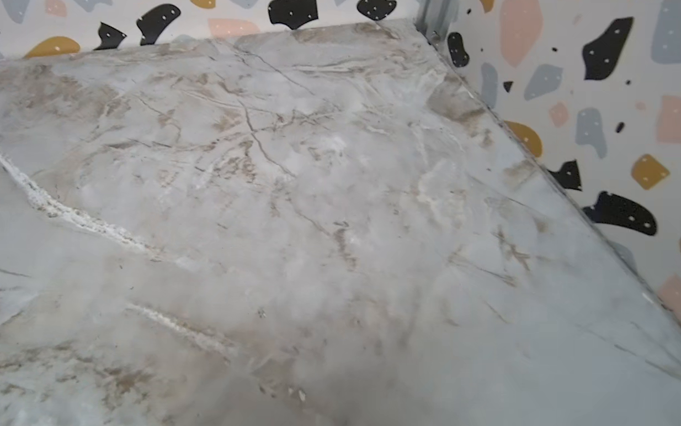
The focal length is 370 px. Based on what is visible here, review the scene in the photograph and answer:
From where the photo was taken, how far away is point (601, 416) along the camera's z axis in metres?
0.197

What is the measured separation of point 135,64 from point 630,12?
0.402 meters

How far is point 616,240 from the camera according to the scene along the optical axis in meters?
0.342

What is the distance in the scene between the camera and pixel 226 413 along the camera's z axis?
16.5 centimetres

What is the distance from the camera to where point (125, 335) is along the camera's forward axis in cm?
18.0

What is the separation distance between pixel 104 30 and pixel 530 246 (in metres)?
0.436

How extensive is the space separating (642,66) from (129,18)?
450 millimetres

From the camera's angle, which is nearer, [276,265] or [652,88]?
[276,265]

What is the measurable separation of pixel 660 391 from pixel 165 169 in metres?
0.316

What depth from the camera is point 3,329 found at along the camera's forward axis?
0.169 metres

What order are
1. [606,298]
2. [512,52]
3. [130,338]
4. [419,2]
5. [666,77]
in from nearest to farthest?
[130,338] < [606,298] < [666,77] < [512,52] < [419,2]

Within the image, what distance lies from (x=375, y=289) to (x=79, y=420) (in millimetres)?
166

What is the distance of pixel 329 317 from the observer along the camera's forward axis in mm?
206

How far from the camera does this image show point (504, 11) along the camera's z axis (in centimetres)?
41.8

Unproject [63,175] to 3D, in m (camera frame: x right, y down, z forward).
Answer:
(-0.200, -0.026, 0.242)

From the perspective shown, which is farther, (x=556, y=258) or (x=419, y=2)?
(x=419, y=2)

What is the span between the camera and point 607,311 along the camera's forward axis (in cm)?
23.8

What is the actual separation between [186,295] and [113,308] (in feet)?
0.131

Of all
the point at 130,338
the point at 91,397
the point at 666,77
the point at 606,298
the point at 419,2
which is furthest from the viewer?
the point at 419,2

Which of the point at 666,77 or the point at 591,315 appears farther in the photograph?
the point at 666,77

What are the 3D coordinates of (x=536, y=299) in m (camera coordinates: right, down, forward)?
(0.113, 0.049, 0.236)

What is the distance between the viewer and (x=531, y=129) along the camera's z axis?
15.97 inches

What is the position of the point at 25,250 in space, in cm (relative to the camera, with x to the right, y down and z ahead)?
(-19.5, 2.1, 20.1)
